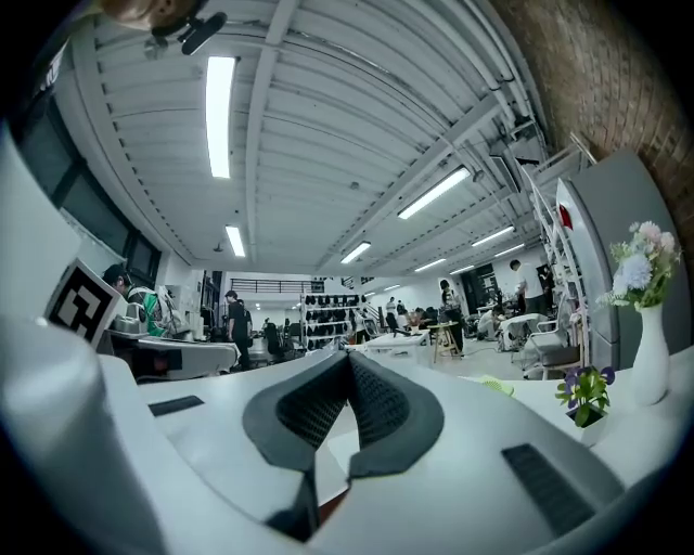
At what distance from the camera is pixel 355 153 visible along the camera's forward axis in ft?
5.656

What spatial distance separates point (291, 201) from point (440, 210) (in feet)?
9.255

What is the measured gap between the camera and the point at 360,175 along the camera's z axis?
6.789ft

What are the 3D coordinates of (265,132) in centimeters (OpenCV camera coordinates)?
(-87.8, -145.9, 129.5)

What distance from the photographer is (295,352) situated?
3963 mm

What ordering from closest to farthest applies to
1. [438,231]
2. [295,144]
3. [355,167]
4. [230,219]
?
[295,144]
[355,167]
[230,219]
[438,231]

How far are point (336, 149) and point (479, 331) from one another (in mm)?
4714

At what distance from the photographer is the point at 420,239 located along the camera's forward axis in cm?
399.9

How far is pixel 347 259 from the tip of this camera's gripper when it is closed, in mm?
3991

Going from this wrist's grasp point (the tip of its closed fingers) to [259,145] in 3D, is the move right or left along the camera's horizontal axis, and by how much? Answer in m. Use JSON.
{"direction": "left", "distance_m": 0.987}

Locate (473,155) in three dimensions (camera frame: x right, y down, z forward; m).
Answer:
(1.706, -1.610, 1.652)

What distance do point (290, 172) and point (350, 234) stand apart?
1816mm

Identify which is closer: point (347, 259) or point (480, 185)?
point (480, 185)

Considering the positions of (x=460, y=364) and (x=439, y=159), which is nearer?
(x=439, y=159)

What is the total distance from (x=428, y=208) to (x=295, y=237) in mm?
2852

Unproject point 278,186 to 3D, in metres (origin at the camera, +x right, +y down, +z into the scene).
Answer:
(-1.013, -1.218, 2.082)

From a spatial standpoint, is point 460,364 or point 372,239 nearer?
point 460,364

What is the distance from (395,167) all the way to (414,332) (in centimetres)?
215.1

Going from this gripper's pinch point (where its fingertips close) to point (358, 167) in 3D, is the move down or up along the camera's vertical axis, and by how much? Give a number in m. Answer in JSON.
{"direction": "up", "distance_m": 1.431}

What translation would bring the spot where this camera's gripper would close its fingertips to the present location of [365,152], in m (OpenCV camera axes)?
(0.208, -1.505, 1.617)

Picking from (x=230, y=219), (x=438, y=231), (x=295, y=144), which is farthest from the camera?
(x=438, y=231)

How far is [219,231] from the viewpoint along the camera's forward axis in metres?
2.829

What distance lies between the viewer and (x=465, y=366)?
208.3 cm

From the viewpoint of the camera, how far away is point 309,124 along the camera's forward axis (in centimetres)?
130.7

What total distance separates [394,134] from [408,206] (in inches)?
40.19

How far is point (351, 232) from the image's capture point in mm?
3408

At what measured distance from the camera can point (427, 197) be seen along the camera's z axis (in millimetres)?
2018
